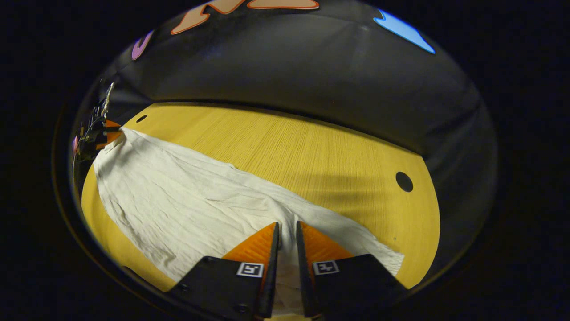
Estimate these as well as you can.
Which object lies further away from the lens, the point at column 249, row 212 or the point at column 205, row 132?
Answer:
The point at column 205, row 132
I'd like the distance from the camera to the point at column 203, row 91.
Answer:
28.1 cm
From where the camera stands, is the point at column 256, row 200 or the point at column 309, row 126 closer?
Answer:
The point at column 256, row 200
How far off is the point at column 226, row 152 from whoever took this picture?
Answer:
23.2 cm
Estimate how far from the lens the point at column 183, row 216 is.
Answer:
14.2 cm
